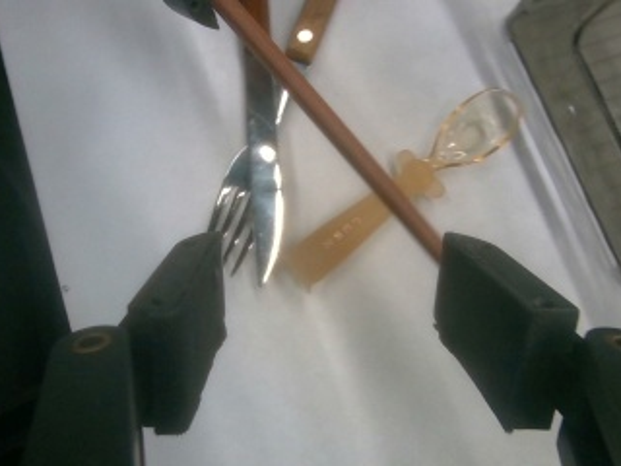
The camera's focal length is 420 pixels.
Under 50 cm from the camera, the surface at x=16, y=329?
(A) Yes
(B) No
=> (A)
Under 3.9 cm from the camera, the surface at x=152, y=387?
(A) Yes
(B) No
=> (B)
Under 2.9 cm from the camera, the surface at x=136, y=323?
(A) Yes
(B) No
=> (B)
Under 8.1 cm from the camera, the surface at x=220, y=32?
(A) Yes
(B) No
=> (B)
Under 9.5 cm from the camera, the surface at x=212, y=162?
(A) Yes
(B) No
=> (B)
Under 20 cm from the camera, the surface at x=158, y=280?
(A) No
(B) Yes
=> (B)
